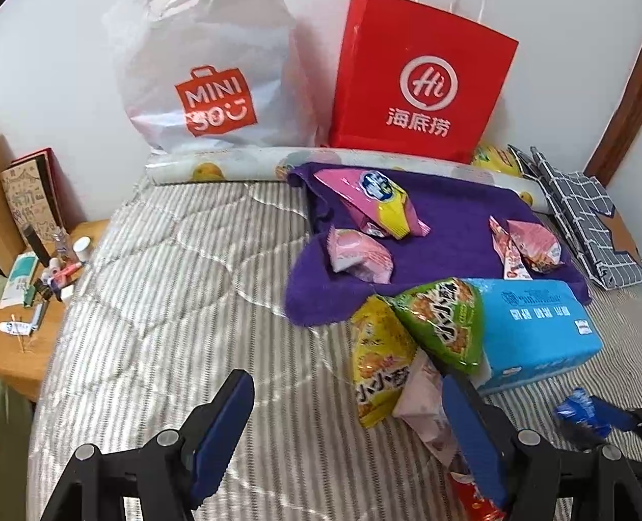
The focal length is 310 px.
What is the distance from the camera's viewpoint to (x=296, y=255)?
0.309 meters

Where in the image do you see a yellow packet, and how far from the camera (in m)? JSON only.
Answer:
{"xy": [381, 373], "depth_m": 0.196}

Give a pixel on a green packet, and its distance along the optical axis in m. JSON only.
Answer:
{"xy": [443, 324], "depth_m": 0.192}

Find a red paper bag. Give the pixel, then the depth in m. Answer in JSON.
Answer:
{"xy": [420, 82], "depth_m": 0.371}

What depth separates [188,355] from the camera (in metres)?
0.219

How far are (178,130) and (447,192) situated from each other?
0.375 meters

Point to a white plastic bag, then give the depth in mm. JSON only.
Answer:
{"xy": [211, 67], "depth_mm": 296}

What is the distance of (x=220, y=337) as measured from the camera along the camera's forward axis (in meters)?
0.233

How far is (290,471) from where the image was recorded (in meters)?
0.165

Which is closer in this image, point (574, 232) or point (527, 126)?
point (574, 232)

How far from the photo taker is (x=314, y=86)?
462mm

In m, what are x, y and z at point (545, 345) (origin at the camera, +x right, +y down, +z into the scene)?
(0.169, 0.060, 0.186)

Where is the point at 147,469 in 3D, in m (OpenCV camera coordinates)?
(-0.044, 0.049, 0.055)

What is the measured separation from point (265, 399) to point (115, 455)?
14.8 cm

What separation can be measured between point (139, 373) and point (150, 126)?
1.023ft

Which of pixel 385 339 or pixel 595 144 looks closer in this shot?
pixel 385 339

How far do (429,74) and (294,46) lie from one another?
185 millimetres

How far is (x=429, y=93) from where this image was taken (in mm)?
382

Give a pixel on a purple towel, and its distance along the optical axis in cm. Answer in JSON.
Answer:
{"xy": [455, 245], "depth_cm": 34.6}

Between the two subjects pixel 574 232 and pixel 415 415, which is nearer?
pixel 415 415

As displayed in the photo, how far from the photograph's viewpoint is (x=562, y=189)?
40.6 centimetres

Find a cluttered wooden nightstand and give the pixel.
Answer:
[22,342]

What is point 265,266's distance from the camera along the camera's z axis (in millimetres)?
295
